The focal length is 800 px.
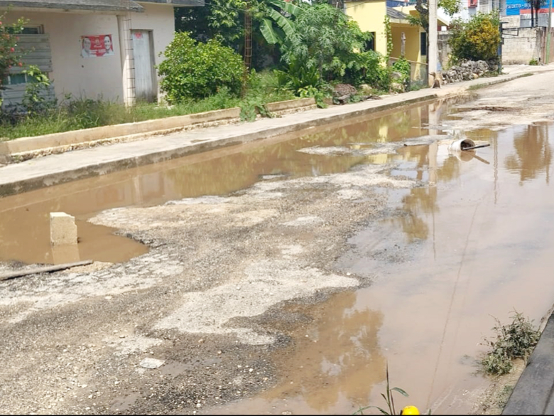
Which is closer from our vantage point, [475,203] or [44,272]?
[44,272]

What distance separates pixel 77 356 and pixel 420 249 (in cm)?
376

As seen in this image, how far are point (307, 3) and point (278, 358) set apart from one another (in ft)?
74.5

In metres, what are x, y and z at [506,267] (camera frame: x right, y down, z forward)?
(2.10, 0.55, 7.16)

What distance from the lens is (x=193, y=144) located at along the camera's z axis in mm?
15730

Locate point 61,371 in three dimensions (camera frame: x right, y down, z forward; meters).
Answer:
(-1.36, 1.03, 5.11)

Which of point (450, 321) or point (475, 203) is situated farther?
point (475, 203)

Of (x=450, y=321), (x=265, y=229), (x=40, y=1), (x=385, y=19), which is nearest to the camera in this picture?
(x=450, y=321)

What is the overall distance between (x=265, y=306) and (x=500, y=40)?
3360 cm

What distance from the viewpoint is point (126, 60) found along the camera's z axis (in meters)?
19.8

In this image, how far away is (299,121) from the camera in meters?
19.3

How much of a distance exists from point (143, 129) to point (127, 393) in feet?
40.7

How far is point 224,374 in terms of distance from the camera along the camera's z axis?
4984 millimetres

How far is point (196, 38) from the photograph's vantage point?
2542 centimetres

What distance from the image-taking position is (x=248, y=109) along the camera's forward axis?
19918 millimetres

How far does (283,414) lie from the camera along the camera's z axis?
444 cm

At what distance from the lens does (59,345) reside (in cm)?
557

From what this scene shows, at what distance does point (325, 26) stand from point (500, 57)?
53.8ft

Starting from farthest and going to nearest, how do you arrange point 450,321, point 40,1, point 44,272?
point 40,1, point 44,272, point 450,321

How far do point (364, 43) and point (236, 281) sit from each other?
21.7m

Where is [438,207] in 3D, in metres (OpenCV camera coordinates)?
(2.00, -0.01, 9.77)

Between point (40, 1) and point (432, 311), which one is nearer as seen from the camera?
point (432, 311)

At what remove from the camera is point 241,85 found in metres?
21.3
